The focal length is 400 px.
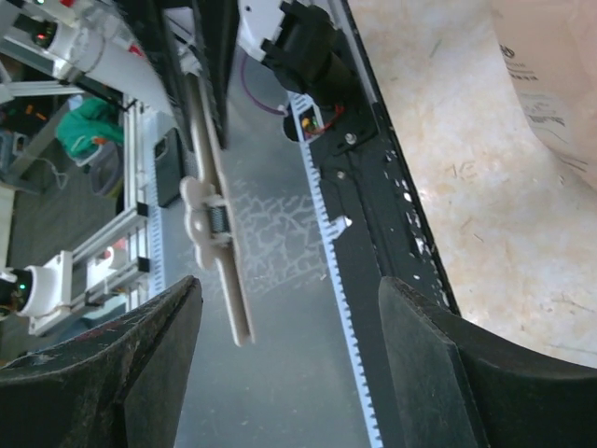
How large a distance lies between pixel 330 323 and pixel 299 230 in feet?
0.446

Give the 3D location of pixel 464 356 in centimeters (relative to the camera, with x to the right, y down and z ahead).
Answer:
(3.2, 2.5, 7.7)

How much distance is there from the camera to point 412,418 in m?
0.106

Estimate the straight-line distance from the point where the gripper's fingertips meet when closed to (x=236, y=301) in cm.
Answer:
7.2

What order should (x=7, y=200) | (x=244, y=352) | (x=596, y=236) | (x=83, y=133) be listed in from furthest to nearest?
(x=7, y=200), (x=83, y=133), (x=244, y=352), (x=596, y=236)

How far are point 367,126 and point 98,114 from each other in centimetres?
233.0

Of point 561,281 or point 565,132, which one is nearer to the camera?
point 565,132

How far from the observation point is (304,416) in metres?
0.486

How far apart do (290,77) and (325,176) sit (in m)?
0.140

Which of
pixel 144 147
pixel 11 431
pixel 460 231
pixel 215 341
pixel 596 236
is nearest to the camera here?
pixel 11 431

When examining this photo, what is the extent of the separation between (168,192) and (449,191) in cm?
52.1

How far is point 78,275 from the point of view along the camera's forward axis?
0.909 meters

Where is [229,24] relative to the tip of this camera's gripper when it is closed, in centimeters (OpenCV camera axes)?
(-3.0, -11.3, 3.7)

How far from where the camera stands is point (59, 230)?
294.4cm

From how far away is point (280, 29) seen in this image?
1.486ft

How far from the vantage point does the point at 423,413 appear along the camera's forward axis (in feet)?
0.319

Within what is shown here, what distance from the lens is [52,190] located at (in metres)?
3.211

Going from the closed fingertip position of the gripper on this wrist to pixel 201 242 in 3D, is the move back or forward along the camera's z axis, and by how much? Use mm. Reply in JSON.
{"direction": "forward", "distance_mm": 44}

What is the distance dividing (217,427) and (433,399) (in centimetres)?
55.8

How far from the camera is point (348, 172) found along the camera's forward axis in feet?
1.745

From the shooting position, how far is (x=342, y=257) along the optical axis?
1.659 feet

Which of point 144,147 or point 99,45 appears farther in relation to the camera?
point 144,147

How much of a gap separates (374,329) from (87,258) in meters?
0.715

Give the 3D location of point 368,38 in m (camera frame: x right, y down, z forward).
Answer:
(0.100, -0.263, 0.571)

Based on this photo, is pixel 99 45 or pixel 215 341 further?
pixel 99 45

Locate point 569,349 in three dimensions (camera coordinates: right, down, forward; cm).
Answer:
(23.6, 10.9, 34.3)

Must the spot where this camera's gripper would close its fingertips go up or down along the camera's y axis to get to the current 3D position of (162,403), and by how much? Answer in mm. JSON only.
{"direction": "down", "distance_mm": 24}
